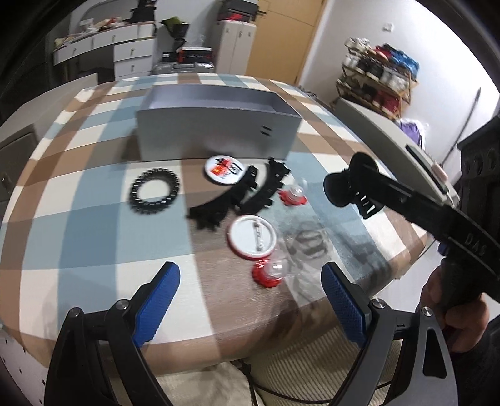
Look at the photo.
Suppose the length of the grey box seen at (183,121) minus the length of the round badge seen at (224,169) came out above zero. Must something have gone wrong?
no
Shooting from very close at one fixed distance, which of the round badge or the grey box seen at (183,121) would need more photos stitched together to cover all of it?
the grey box
